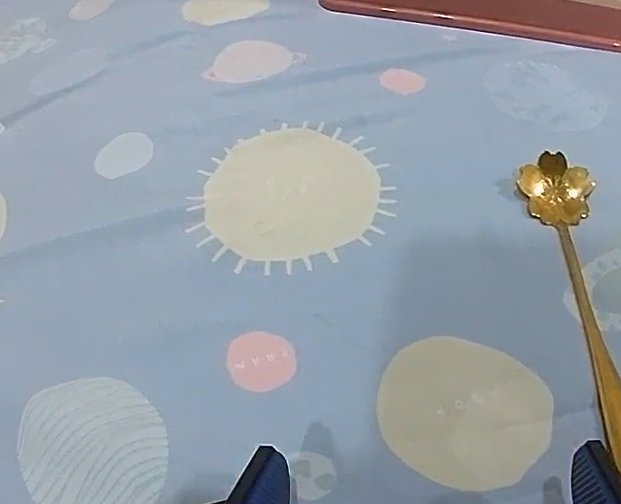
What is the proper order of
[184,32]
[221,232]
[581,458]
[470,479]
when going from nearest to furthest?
[581,458] → [470,479] → [221,232] → [184,32]

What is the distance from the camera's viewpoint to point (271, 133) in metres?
0.214

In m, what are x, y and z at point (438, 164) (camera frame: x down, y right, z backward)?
(-0.032, 0.046, -0.199)

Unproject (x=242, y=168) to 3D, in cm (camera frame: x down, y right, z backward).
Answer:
(-3.0, -2.5, -20.3)

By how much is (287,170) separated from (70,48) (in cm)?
16.4

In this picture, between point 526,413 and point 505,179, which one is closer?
point 526,413

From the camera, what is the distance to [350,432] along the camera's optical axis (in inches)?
5.59

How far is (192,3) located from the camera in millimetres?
286

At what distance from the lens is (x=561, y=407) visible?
140mm

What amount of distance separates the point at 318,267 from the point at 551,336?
0.242 feet

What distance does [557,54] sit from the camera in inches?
9.60

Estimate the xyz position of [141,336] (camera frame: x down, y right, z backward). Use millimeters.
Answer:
(24, -51, -164)

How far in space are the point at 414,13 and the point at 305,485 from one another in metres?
0.224

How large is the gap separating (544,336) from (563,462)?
39 mm

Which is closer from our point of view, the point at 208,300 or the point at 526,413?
the point at 526,413

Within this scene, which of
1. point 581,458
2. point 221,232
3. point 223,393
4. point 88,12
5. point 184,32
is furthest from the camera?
point 88,12

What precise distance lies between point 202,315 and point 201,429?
35 millimetres

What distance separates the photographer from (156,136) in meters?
0.218

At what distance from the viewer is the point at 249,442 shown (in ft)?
0.468

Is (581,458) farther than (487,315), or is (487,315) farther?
(487,315)

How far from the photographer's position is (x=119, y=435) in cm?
14.6

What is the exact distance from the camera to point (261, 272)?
175 mm

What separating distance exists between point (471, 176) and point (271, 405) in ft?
0.350
